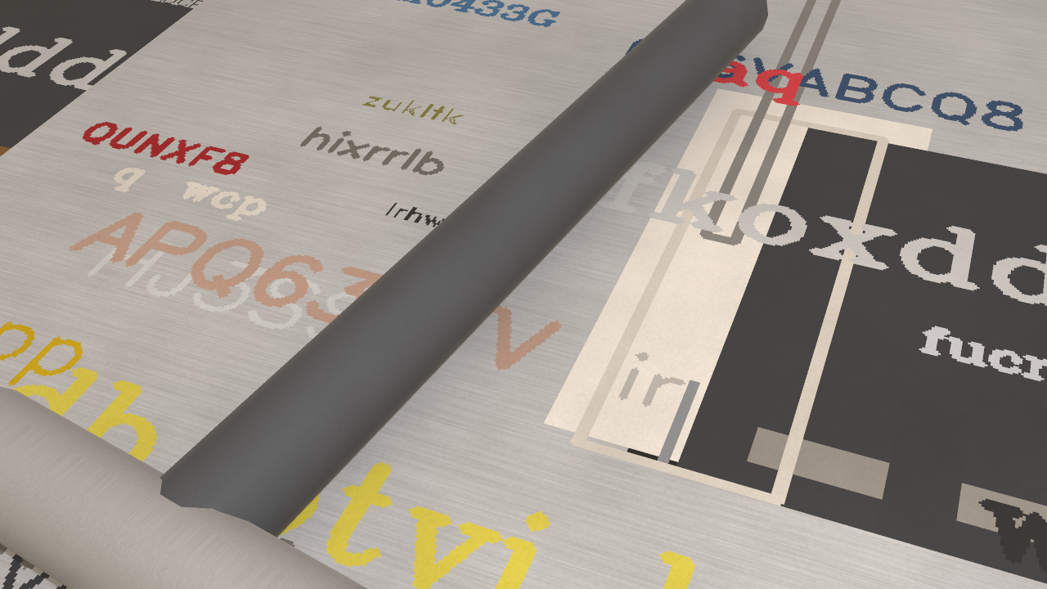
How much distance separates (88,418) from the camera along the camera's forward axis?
0.860 ft

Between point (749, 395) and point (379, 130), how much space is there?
15.0 cm

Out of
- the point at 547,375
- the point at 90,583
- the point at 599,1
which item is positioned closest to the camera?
the point at 90,583

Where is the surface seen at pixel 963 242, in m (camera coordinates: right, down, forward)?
(0.119, -0.014, 0.306)

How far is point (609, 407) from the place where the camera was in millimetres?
262

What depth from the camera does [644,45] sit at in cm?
33.9

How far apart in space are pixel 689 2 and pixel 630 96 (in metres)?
0.060

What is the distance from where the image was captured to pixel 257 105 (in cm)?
36.3

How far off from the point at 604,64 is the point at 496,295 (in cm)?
13.7

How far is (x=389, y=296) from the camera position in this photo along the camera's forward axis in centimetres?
25.4

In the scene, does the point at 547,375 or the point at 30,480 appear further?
the point at 547,375

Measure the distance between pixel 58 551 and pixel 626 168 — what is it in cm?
17.8

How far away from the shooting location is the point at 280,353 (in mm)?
277

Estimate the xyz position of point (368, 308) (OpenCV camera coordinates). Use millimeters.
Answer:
(-34, 3, 251)

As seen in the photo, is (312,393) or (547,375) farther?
(547,375)

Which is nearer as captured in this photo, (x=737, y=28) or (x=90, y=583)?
(x=90, y=583)

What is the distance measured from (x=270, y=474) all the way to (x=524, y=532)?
0.054m

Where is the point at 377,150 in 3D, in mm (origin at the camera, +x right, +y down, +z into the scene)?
(-44, -43, 343)

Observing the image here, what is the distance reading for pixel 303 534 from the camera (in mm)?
237

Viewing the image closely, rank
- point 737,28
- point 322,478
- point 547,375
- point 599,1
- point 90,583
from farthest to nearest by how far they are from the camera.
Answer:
point 599,1 → point 737,28 → point 547,375 → point 322,478 → point 90,583

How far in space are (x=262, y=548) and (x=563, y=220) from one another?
0.404 ft

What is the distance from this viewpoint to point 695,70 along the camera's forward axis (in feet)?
1.113

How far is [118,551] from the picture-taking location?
205 mm
